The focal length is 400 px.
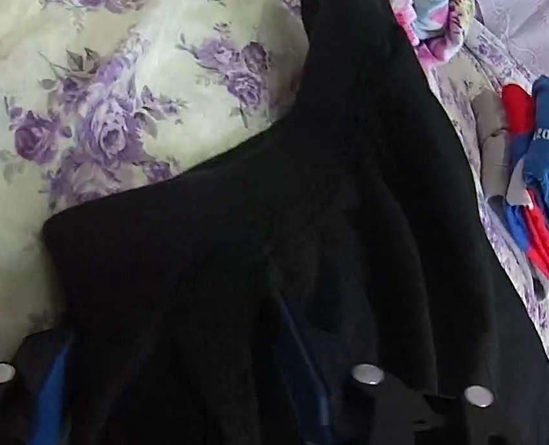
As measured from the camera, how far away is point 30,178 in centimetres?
9.7

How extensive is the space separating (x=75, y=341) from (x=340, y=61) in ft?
0.50

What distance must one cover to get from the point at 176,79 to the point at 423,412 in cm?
14.3

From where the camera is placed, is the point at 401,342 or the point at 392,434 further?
the point at 401,342

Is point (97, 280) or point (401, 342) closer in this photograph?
point (97, 280)

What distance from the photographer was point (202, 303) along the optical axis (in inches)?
4.60

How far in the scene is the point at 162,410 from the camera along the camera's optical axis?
0.336ft

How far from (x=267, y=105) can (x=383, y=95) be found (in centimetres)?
5.5

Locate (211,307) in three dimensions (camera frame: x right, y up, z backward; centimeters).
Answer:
(-1.9, -2.6, -11.8)

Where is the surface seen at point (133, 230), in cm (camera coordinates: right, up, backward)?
(-4.1, -0.3, -11.1)

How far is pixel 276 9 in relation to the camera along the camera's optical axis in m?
0.21

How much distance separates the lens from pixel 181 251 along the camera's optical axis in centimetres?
11.7

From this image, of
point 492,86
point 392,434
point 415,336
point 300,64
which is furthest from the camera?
point 492,86

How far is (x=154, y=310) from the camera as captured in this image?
106mm

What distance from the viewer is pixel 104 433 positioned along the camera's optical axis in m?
0.09

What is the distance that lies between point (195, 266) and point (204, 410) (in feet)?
0.15

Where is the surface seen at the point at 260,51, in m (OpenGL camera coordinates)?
(-0.005, 0.088, -0.191)

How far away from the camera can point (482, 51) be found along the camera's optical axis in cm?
56.7

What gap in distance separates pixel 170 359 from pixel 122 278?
2.9 cm

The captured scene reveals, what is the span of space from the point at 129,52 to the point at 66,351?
0.11 metres

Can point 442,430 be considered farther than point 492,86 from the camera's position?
No

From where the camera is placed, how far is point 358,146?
16.9 centimetres

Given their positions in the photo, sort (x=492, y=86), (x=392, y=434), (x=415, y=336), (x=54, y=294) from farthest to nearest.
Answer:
(x=492, y=86), (x=415, y=336), (x=54, y=294), (x=392, y=434)
